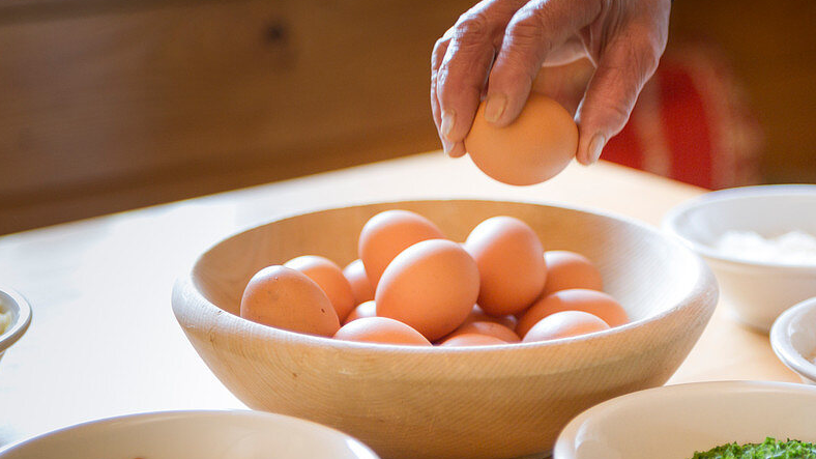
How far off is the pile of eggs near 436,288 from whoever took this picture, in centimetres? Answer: I'd say 83.8 centimetres.
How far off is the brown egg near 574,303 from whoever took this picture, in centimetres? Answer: I'd say 87.0 centimetres.
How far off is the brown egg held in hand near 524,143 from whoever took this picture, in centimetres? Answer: I'd say 88.5 centimetres.
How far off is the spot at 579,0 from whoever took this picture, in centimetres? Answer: I'd say 93.0 centimetres.
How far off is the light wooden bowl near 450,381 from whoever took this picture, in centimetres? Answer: I'd say 74.8 centimetres.
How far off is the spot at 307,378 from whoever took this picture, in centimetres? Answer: I'd say 76.2 centimetres.
